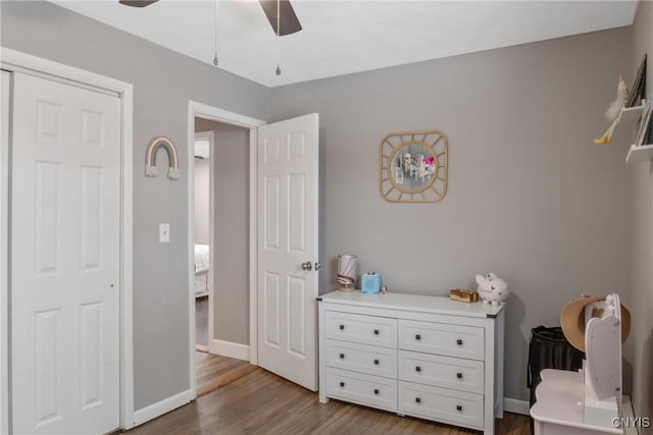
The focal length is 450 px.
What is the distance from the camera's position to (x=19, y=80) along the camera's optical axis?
2279 millimetres

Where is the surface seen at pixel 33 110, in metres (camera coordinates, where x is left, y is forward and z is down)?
(1.52, 2.34, -0.56)

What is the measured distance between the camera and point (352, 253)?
365 centimetres

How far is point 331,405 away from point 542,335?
1.49 meters

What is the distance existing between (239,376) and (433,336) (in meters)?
1.73

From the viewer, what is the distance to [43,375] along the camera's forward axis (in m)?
2.40

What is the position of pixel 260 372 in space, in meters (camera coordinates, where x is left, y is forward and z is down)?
(0.56, 3.83, 1.32)

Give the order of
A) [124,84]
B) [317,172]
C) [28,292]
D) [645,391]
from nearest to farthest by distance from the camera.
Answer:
[645,391], [28,292], [124,84], [317,172]

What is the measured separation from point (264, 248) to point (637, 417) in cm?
270

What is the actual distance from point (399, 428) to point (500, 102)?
226 cm

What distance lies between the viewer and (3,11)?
7.23ft

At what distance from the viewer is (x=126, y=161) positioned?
9.10 ft

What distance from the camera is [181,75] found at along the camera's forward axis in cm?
317

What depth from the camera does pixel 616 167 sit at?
2.74 metres

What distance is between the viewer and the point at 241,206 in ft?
13.6

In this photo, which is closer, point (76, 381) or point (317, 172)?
point (76, 381)

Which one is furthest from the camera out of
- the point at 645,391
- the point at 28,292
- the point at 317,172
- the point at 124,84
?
the point at 317,172

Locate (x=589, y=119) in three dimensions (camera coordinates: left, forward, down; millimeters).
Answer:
(-1649, 2822, -615)

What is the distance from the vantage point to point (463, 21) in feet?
8.70

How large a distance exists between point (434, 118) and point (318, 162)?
959 millimetres

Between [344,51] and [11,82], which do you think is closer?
[11,82]

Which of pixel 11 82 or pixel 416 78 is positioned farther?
pixel 416 78

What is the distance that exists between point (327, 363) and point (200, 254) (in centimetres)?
401
